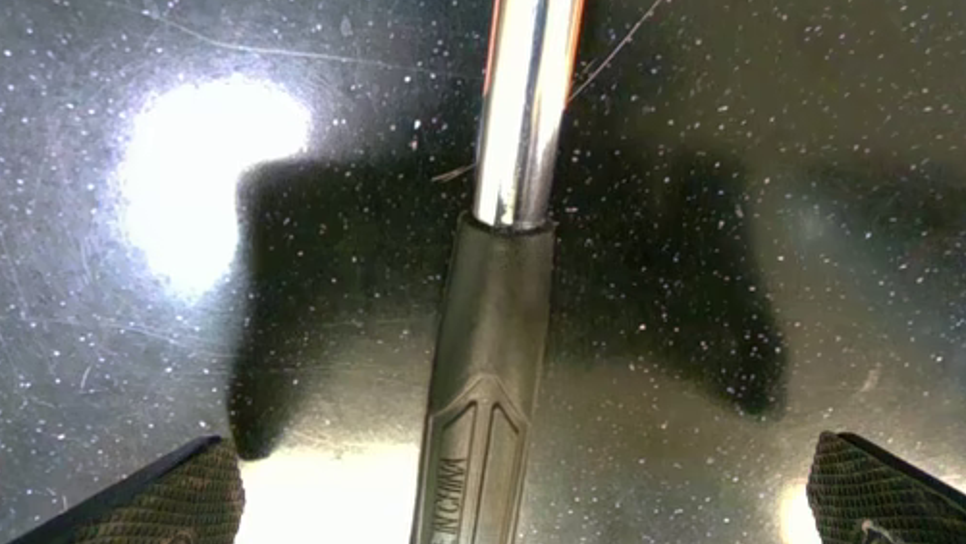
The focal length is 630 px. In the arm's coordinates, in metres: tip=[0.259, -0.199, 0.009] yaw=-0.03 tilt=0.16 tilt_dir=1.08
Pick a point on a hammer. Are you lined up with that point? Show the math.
Hammer: at (513, 286)
Going straight down, the gripper lands at: (528, 445)
Error right in the picture: about -0.003 m
Error up in the picture: about 0.030 m
Picture right, in the arm's axes = (cos(yaw), sin(yaw)) = (cos(-0.03), sin(-0.03)) = (1.000, -0.030)
Picture up, in the arm's axes = (-sin(yaw), cos(yaw)) = (0.030, 1.000)
Move = error right * picture right + error up * picture up = -0.003 * (1.000, -0.030) + 0.030 * (0.030, 1.000) = (-0.002, 0.030) m
New position = tip + move = (0.259, -0.199) + (-0.002, 0.030) = (0.257, -0.169) m
Distance to move = sqrt((-0.002)^2 + 0.030^2) = 0.030 m
Lined up (within 0.02 m)? 0.030 >= 0.02, so no
